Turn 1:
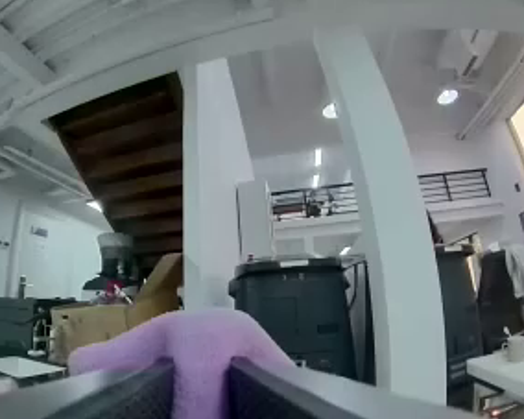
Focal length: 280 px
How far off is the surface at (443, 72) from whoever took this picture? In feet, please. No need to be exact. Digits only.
16
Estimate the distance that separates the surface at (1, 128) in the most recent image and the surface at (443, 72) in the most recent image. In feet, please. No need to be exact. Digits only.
22
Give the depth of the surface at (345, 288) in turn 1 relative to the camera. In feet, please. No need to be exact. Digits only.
4
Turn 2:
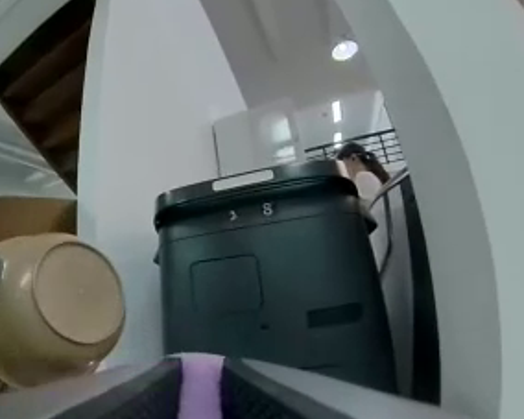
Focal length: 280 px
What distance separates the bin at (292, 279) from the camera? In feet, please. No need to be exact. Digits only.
2
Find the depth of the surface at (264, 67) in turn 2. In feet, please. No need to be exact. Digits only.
16
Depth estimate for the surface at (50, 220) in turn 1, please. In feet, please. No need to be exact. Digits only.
10
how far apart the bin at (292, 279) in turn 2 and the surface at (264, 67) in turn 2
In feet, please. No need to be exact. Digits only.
17
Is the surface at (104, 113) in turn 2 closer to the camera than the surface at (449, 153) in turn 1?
yes
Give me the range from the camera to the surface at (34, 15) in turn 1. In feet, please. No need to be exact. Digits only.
4
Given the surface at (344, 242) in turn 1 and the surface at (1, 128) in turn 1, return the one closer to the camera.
surface at (1, 128) in turn 1
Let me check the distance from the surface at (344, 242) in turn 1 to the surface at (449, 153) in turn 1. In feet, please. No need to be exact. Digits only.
11
